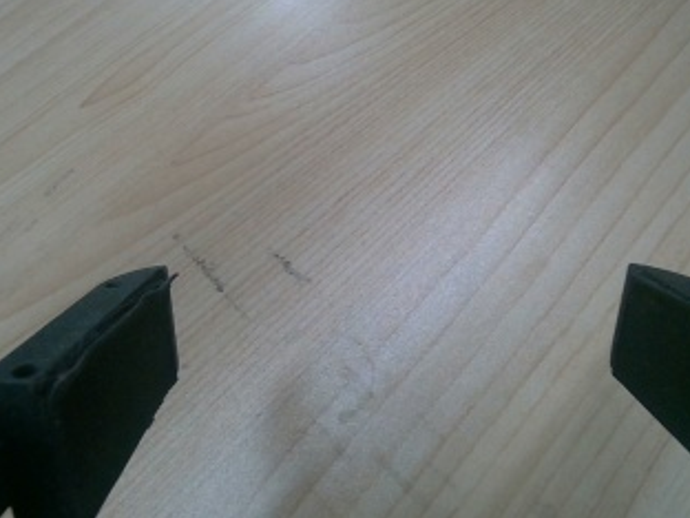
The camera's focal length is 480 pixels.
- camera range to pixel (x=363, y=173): 0.17 m
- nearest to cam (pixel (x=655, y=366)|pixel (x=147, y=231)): pixel (x=655, y=366)
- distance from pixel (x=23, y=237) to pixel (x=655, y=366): 0.20 m
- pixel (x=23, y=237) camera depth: 0.17 m
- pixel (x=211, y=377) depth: 0.15 m
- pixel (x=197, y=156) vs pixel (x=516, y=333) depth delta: 0.04 m
